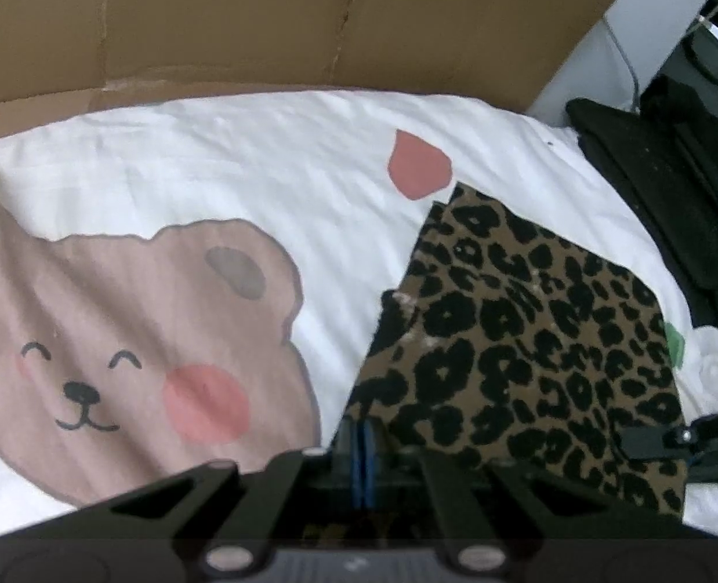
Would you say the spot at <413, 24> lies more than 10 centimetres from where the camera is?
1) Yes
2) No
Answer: 1
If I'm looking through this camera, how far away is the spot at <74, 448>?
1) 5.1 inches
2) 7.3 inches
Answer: 1
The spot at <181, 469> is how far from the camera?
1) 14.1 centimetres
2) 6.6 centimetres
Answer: 1
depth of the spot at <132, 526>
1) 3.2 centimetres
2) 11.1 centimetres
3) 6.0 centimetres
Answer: 3
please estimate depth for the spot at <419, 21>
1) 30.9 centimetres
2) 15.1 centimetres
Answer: 1
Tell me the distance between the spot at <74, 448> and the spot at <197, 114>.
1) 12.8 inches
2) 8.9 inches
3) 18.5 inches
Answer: 2
